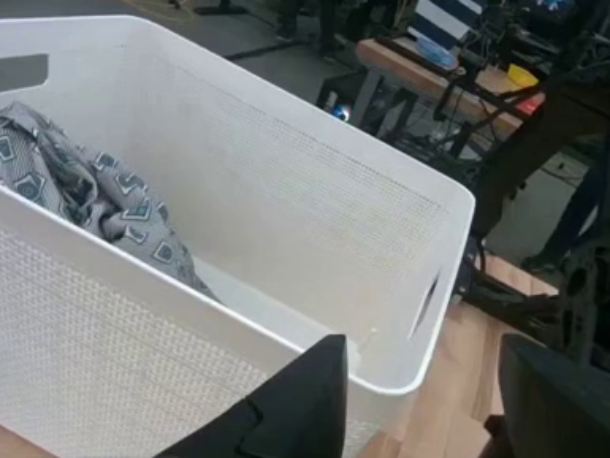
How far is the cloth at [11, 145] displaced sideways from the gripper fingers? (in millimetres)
Left by 258 mm
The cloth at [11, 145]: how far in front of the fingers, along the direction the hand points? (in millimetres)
248 mm
